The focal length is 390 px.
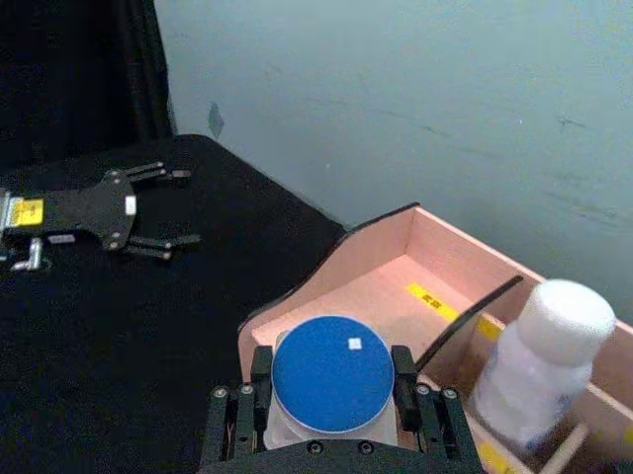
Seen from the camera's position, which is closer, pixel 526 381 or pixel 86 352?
pixel 526 381

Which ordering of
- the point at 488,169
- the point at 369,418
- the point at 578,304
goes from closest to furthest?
1. the point at 369,418
2. the point at 578,304
3. the point at 488,169

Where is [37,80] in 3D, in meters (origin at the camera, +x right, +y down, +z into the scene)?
(-0.535, -0.303, 0.745)

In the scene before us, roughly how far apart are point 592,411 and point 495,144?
0.751 feet

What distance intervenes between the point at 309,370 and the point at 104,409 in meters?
0.272

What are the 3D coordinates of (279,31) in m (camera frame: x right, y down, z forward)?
(-0.048, -0.283, 0.530)

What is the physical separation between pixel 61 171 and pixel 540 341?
0.765 metres

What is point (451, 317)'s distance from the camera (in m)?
0.317

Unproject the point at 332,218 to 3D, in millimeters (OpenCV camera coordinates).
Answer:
(28, -28, 593)

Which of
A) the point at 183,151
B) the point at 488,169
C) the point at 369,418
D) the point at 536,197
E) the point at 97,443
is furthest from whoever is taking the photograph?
the point at 183,151

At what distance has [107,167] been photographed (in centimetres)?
69.6

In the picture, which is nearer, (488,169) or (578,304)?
(578,304)

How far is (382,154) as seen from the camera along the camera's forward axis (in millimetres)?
467

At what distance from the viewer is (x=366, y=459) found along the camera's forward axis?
0.323ft

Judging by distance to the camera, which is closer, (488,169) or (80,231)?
(80,231)

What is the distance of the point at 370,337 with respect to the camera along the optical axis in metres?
0.154

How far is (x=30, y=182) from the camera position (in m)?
0.652

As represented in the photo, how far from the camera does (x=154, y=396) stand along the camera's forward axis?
34.0 centimetres

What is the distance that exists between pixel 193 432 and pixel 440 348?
212 mm

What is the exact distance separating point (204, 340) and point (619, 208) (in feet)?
1.249

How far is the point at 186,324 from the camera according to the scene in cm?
40.9

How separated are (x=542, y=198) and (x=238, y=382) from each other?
31.7cm

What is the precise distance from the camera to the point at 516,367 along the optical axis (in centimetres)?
19.5
